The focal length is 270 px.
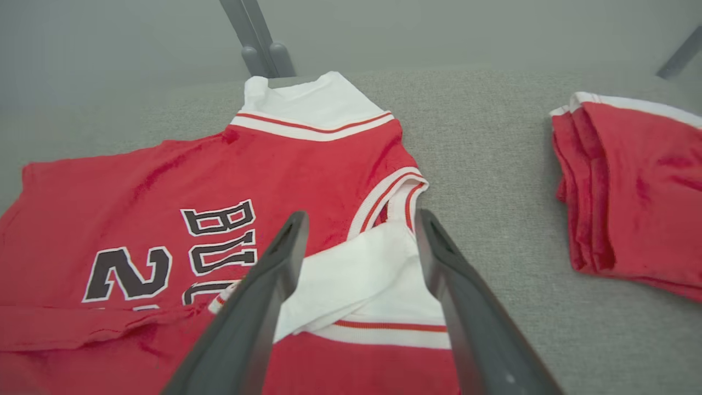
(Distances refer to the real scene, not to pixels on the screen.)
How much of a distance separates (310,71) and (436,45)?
0.299m

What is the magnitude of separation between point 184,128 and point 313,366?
27.4 centimetres

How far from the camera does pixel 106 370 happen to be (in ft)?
0.597

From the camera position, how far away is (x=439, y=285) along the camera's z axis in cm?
8.0

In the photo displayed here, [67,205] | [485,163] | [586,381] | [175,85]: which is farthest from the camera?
[175,85]

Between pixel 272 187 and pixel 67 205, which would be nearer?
pixel 272 187

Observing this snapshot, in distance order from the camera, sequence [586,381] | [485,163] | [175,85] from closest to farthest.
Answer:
[586,381]
[485,163]
[175,85]

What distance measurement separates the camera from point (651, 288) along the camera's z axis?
173 mm

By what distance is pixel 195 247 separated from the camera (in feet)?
0.711

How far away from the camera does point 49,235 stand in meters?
0.244

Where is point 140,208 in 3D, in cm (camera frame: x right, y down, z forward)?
(-19.0, 1.1, 24.3)

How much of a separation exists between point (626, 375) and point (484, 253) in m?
0.107

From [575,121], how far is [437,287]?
0.219 m

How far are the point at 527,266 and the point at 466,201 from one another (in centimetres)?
6.2

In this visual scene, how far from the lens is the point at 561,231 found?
0.645 feet

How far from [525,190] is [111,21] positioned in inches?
33.01

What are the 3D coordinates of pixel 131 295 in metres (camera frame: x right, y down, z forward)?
(-0.169, 0.076, 0.204)

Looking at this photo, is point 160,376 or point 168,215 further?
point 168,215

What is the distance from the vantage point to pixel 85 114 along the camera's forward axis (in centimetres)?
34.4

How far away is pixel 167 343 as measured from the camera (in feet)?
0.604

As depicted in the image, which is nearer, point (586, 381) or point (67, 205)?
point (586, 381)

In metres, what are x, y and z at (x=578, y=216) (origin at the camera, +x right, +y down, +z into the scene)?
(0.155, 0.013, 0.179)

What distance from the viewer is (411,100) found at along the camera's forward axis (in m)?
0.283
